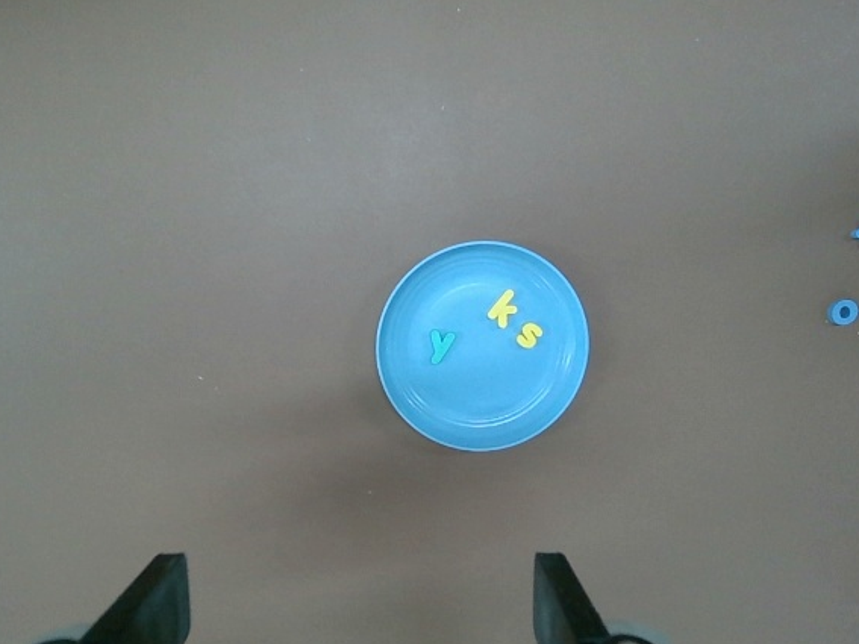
* **end effector tip to the blue plate at pixel (x=471, y=399) distance:** 41.1 centimeters
